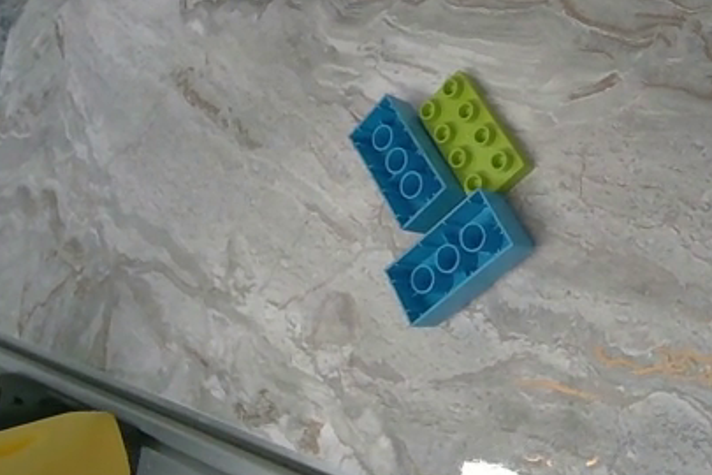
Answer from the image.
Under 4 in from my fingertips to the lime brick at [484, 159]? no
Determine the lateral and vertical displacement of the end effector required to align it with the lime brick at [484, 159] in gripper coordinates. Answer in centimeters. right by 1.4 and down by 5.6
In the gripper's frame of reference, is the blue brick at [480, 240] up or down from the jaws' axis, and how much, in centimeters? down by 8.5
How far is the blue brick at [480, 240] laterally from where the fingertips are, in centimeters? right by 1.2
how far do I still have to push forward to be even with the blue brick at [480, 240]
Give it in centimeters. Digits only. 19.9
